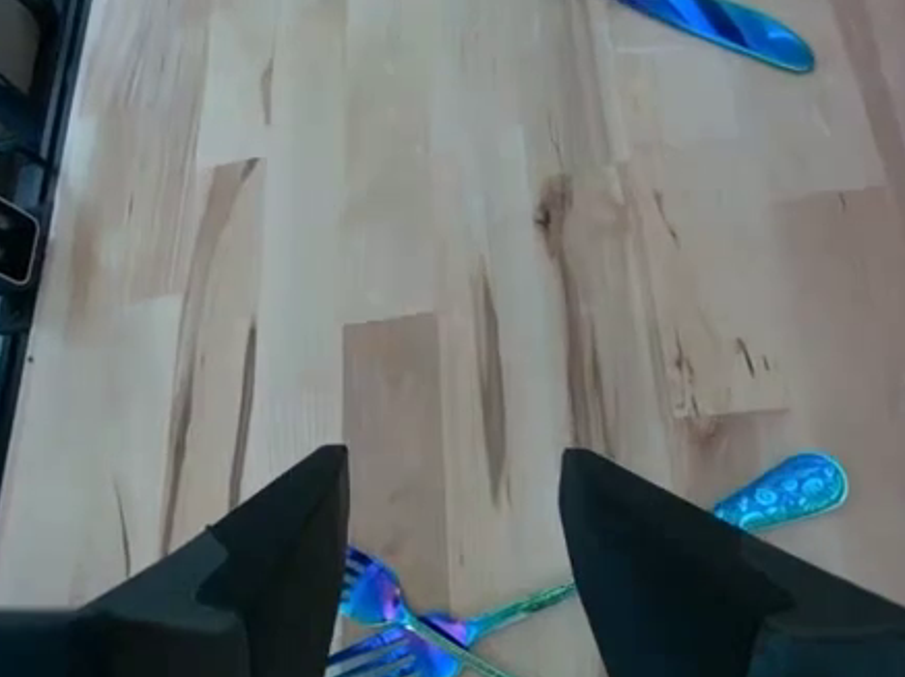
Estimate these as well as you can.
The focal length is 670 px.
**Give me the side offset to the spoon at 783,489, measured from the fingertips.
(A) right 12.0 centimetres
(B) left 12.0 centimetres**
(A)

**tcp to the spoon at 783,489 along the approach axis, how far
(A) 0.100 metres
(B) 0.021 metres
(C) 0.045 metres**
(A)

